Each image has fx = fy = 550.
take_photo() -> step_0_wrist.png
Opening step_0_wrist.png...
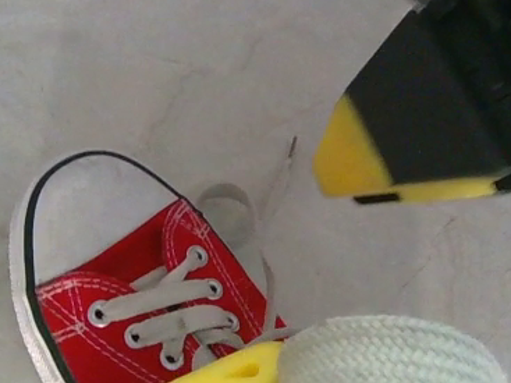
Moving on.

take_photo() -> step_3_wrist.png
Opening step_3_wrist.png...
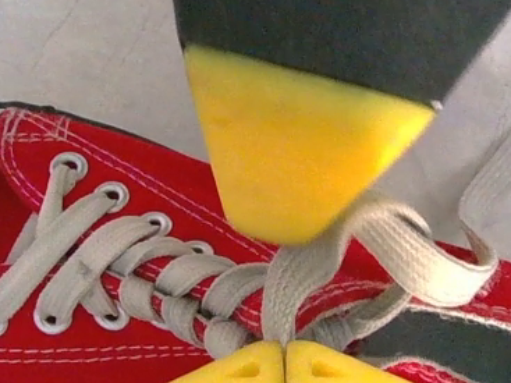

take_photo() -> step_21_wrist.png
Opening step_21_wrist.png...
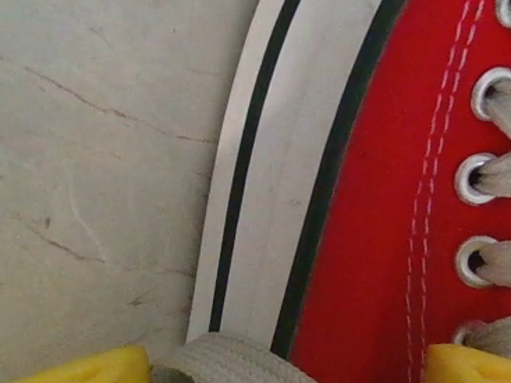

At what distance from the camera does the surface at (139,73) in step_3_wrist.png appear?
The camera is 208 mm from the surface at (139,73) in step_3_wrist.png.

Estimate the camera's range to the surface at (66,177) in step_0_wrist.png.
230 mm from the camera.

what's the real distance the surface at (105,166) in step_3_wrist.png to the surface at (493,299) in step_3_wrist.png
Roughly 107 mm in a straight line.

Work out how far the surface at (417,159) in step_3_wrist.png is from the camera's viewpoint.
The depth is 192 mm.

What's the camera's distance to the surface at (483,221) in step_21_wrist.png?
Roughly 99 mm.

